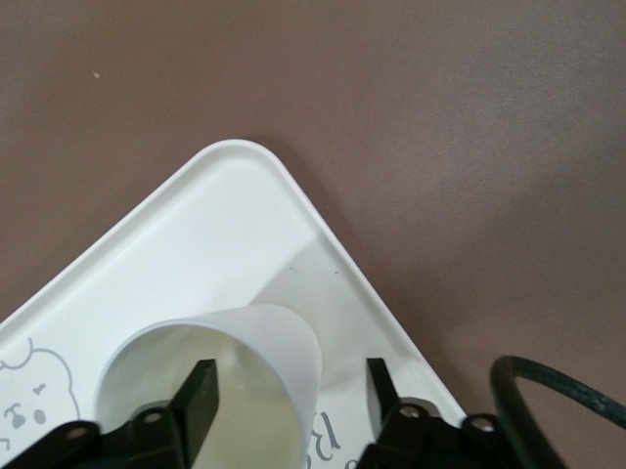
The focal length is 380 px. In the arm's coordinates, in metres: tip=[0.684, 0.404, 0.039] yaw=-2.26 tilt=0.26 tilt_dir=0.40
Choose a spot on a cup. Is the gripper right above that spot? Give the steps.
Cup: pixel (264, 347)
Spot straight below the gripper: (311, 347)
Gap right in the image ≈ -0.001 m
Gap up in the image ≈ 0.019 m
Image right, in the arm's axes = (cos(yaw), sin(yaw)) = (cos(-2.26), sin(-2.26)) = (-0.636, -0.772)
Image up, in the arm's axes = (-sin(yaw), cos(yaw)) = (0.772, -0.636)
Move = gap right × image right + gap up × image up = -0.001 × (-0.636, -0.772) + 0.019 × (0.772, -0.636) = (0.015, -0.011) m
Target = tip + move = (0.684, 0.404) + (0.015, -0.011) = (0.699, 0.393) m
Length of the move = √(0.015² + (-0.011)²) = 0.019 m
Lined up (within 0.02 m)? 0.019 < 0.02, so yes
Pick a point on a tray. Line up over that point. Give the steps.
Tray: pixel (229, 234)
Spot straight below the gripper: (311, 347)
Gap right in the image ≈ -0.045 m
Gap up in the image ≈ 0.060 m
Image right, in the arm's axes = (cos(yaw), sin(yaw)) = (cos(-2.26), sin(-2.26)) = (-0.636, -0.772)
Image up, in the arm's axes = (-sin(yaw), cos(yaw)) = (0.772, -0.636)
Move = gap right × image right + gap up × image up = -0.045 × (-0.636, -0.772) + 0.060 × (0.772, -0.636) = (0.075, -0.003) m
Target = tip + move = (0.684, 0.404) + (0.075, -0.003) = (0.759, 0.401) m
Length of the move = √(0.075² + (-0.003)²) = 0.075 m
Lined up before the move (within 0.02 m)? 0.075 ≥ 0.02, so no
